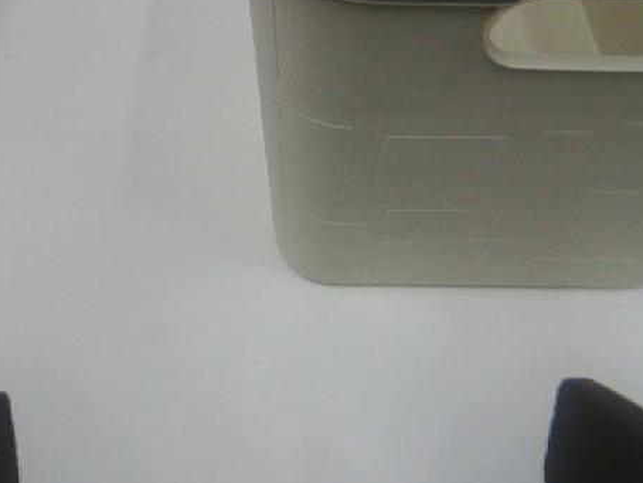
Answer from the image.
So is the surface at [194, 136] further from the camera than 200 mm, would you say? yes
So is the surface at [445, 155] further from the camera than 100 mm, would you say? yes
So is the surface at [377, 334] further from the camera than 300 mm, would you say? yes
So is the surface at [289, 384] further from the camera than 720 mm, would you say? no
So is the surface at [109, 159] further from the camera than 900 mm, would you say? no
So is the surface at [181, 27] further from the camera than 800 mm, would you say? no
